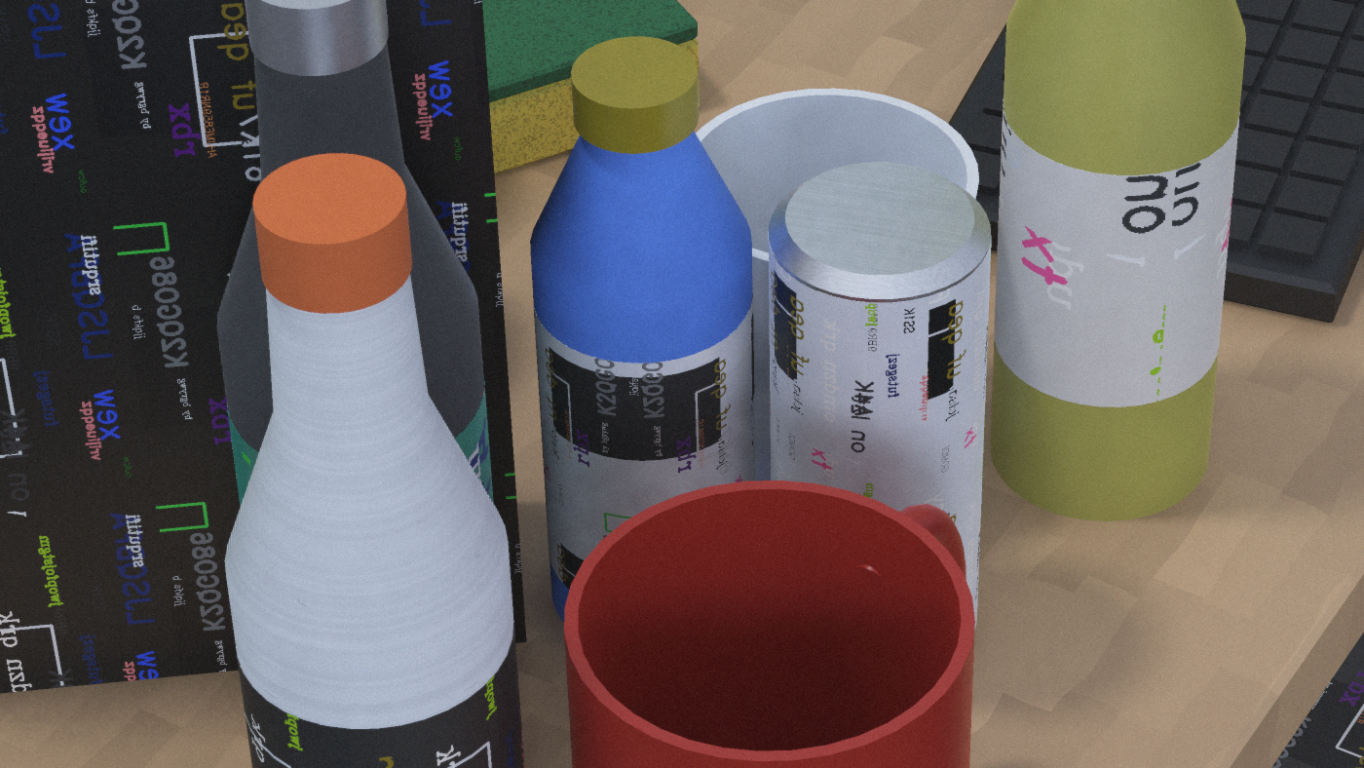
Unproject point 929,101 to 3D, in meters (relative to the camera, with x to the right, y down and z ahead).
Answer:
(0.077, -0.088, 1.137)

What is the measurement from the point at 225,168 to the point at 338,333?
0.456 ft

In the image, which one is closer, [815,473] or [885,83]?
[815,473]

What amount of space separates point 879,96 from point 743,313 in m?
0.100

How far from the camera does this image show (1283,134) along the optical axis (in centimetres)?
109.3

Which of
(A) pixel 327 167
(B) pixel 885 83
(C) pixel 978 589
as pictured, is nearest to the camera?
(A) pixel 327 167

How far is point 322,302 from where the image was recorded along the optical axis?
2.337 feet

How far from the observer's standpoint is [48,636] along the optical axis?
930 millimetres

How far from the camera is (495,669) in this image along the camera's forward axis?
30.58 inches

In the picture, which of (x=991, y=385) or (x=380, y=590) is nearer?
(x=380, y=590)

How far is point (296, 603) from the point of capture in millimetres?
750

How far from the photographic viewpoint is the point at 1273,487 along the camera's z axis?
992 millimetres

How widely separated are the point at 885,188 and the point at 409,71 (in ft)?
0.397

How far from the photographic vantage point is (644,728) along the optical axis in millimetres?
768

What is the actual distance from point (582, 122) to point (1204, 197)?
168mm

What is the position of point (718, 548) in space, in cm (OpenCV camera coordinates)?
(0.8, 3.8, 83.5)

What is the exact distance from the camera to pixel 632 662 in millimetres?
841
